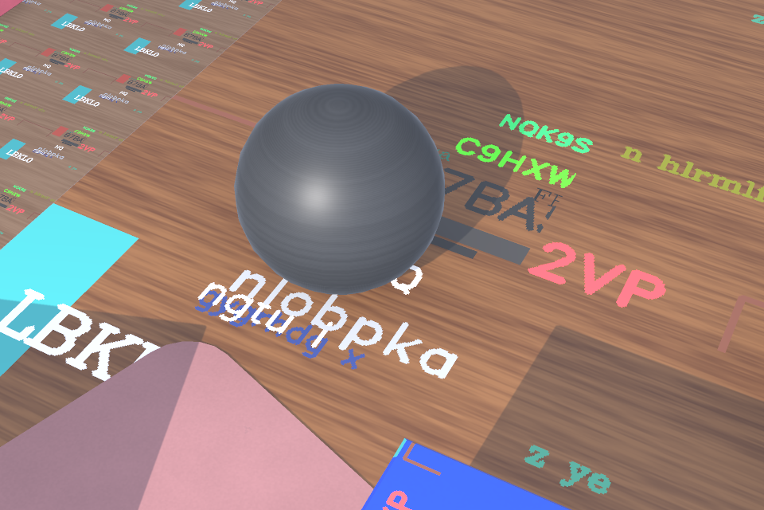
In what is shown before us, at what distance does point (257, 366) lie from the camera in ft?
0.921

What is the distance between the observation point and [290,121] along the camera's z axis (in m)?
0.268

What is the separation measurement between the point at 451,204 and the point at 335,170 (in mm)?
75

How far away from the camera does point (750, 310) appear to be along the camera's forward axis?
0.297 meters

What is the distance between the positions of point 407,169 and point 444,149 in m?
0.082

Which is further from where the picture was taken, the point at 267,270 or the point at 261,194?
the point at 267,270

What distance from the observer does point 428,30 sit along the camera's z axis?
15.55 inches

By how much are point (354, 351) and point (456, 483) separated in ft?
0.318

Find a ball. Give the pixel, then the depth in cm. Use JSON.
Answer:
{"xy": [340, 189], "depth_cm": 26.0}

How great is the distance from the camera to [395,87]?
0.370m

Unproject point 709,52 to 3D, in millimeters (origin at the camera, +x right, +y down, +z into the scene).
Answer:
(119, -74, 387)

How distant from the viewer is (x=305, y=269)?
10.68 inches

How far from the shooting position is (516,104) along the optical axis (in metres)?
0.363

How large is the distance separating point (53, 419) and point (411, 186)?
10.7cm

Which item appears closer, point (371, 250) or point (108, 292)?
point (371, 250)

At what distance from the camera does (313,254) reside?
0.875 ft

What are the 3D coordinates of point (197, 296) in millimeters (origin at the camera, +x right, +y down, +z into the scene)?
(-52, 12, 298)

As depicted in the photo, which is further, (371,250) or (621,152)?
(621,152)
